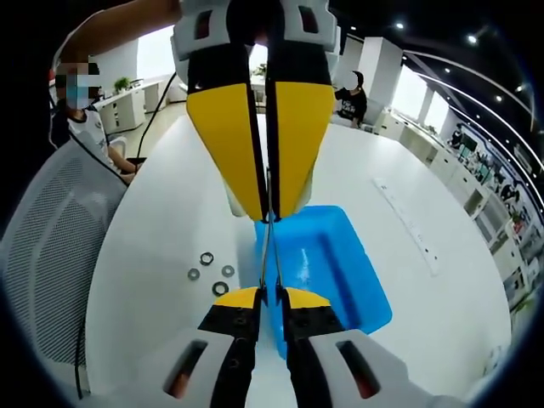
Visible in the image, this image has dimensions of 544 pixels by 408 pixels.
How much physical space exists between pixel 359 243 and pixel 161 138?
0.559m

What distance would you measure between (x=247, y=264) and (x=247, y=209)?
172 millimetres

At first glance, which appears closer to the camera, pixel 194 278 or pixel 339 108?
pixel 194 278

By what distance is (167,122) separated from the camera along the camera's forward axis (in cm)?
248.1

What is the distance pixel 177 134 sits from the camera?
0.463 metres

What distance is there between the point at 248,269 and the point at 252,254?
22 millimetres

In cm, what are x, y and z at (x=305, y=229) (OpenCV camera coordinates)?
(4.5, 3.1, 25.1)

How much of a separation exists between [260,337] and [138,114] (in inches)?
145.88

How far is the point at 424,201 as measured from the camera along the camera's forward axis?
0.409 m

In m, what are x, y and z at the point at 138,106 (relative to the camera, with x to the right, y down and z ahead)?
(-2.456, -1.842, 2.170)

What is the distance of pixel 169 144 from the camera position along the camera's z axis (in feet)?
1.349

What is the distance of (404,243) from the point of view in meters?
0.277

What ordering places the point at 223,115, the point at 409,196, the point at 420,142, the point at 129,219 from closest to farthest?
the point at 223,115, the point at 129,219, the point at 409,196, the point at 420,142

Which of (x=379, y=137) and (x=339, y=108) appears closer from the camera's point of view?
(x=379, y=137)

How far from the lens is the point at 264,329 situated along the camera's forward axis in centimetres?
16.0

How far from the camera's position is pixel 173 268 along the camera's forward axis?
19.2cm

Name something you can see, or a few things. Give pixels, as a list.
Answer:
- tweezers [268,230]

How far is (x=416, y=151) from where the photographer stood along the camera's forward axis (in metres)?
2.210
